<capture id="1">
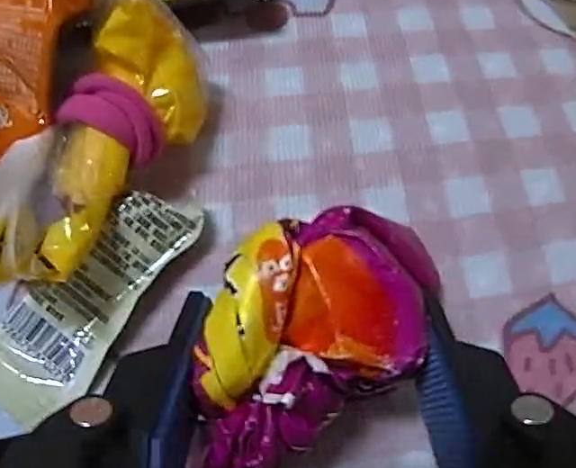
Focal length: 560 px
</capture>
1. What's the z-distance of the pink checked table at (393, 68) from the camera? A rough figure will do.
I'd say 172 millimetres.
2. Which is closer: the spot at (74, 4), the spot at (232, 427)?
I'd say the spot at (232, 427).
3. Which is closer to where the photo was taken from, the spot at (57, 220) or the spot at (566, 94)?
It looks like the spot at (57, 220) is nearer.
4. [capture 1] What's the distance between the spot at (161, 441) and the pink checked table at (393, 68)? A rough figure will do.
About 138 millimetres, straight-line.
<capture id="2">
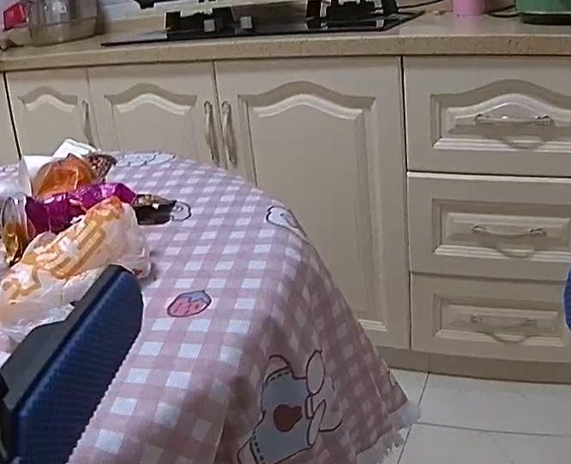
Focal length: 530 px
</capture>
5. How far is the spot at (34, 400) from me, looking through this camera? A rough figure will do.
About 74 millimetres from the camera.
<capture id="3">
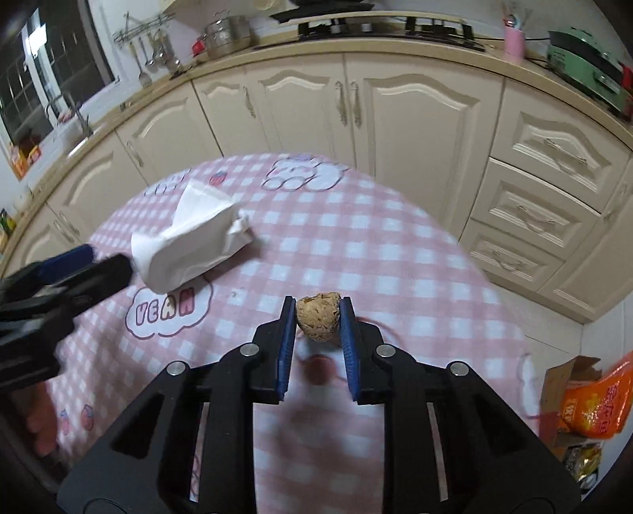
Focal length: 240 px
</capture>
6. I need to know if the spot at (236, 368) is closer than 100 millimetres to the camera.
Yes.
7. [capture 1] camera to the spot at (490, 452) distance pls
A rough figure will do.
I'd say 72 millimetres.
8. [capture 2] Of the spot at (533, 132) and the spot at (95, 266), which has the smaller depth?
Looks like the spot at (95, 266).
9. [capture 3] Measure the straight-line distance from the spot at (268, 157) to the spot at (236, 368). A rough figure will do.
That's roughly 236 millimetres.
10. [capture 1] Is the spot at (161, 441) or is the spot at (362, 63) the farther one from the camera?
The spot at (362, 63) is further.
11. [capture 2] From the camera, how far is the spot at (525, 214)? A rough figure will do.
Around 909 millimetres.
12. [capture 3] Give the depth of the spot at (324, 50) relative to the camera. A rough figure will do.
The spot at (324, 50) sits about 495 millimetres away.
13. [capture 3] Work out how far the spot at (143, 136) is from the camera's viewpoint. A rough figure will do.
Somewhere near 783 millimetres.
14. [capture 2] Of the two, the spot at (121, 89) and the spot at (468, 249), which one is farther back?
I think the spot at (121, 89).
